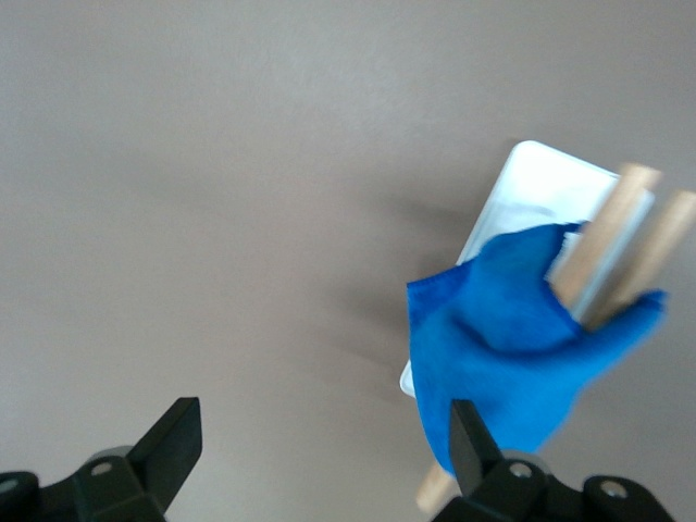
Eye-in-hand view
Question: left or right of the gripper, the rods @ x=609, y=234? Reply in plain English.
Answer: To bring the tool in line with the rods @ x=609, y=234, nudge it right.

Question: Robot self-check: advance 10 centimetres in gripper direction; still short of the rods @ x=609, y=234?
Answer: Nope.

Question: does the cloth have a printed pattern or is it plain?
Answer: plain, no printed pattern

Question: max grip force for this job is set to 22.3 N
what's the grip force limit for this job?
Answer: 22.3 N

Question: Would moving the gripper 20 centimetres in its pointing direction leave it still before the towel @ x=506, y=359?
Answer: Nope.

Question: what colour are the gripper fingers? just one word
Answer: black

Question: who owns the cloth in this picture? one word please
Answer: unknown

Question: The towel @ x=506, y=359 sits on which side of the fingers, left or right? Reply in plain English.
Answer: For alignment with the towel @ x=506, y=359, the direction of travel is right.

